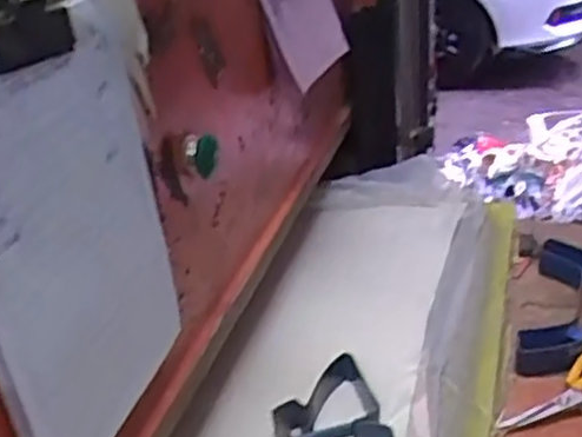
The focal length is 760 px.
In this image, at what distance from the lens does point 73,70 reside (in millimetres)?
477

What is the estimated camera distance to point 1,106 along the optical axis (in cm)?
41.6

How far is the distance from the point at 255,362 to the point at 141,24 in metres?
0.42

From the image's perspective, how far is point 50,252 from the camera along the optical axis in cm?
44.9

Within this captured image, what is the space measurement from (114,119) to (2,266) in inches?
5.70

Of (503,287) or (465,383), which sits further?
(503,287)

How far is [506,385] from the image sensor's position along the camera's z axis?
771mm

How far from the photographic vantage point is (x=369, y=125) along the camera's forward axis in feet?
3.88

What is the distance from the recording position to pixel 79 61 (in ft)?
1.58

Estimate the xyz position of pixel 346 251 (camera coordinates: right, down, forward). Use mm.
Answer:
(76, 45, 1027)

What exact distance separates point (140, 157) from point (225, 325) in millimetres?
218

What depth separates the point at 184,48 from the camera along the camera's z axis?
64.1 cm

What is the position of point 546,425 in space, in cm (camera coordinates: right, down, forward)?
(24.8, 20.2, 71.9)

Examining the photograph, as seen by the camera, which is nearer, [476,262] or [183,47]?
[183,47]

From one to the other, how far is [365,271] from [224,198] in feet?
1.08

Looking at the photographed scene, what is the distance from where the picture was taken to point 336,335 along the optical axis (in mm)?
900

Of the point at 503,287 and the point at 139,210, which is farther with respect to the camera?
the point at 503,287

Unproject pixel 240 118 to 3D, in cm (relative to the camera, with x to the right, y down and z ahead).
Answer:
(-4.9, -9.9, 76.0)

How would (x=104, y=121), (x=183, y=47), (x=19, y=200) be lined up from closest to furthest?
(x=19, y=200) → (x=104, y=121) → (x=183, y=47)

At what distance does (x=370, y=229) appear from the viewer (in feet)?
3.46

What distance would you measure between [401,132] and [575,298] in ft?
1.42

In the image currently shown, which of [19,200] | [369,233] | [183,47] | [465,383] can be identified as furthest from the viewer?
[369,233]

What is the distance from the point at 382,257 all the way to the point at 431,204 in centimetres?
13.8
